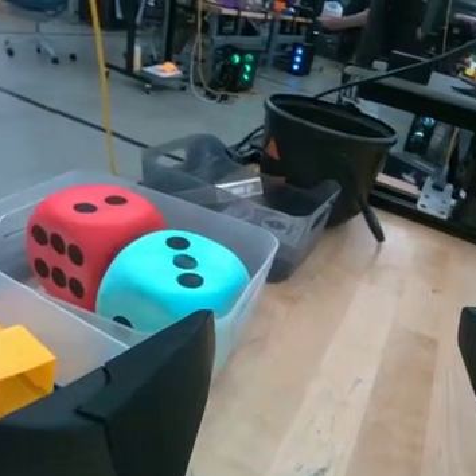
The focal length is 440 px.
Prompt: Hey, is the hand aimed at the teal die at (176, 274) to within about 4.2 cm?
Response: No

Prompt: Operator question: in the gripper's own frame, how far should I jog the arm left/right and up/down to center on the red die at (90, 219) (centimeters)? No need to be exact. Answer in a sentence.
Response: Aligning the claw with the red die at (90, 219) in the gripper's frame takes 16 cm left and 3 cm down.

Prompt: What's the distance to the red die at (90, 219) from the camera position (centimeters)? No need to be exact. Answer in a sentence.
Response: From the viewpoint of this photo, the red die at (90, 219) is 31 cm away.

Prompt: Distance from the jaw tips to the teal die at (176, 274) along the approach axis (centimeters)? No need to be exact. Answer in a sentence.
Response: The fingertips would draw level with the teal die at (176, 274) after a forward move of 16 cm.

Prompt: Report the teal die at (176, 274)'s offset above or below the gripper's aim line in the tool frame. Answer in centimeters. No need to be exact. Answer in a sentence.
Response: The up/down offset of the teal die at (176, 274) from the tool axis, in the gripper's frame, is 6 cm down.

